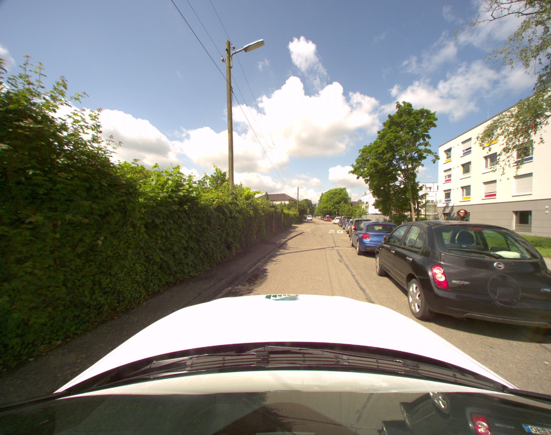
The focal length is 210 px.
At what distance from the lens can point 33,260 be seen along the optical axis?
7.31 ft

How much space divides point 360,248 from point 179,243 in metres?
6.72

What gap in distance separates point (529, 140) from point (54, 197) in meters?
12.0

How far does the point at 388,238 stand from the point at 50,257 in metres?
5.87

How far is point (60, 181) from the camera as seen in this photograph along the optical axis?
2.30 m

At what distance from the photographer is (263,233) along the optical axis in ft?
42.2

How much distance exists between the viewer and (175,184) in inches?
179

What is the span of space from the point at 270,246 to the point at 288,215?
55.4 ft

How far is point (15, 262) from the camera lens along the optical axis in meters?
2.04

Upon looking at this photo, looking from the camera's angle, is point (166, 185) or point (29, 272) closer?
point (29, 272)

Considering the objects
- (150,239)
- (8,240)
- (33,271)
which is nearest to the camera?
(8,240)

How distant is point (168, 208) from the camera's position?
151 inches

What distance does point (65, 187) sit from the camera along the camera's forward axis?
2.33m

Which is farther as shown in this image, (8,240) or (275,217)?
(275,217)

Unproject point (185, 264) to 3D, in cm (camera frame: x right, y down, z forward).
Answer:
(-218, 111, 482)

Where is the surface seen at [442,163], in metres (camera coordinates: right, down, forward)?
(23.68, -7.59, 29.86)

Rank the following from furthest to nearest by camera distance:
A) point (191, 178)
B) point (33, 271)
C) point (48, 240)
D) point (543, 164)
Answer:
point (543, 164), point (191, 178), point (48, 240), point (33, 271)

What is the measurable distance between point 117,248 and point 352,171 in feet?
99.9

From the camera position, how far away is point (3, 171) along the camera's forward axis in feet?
6.65

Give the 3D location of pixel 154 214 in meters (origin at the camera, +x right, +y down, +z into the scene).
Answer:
(-2.34, -0.04, 3.86)

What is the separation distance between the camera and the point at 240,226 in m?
7.24

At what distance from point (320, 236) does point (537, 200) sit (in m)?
18.3

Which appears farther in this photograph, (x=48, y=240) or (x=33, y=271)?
(x=48, y=240)
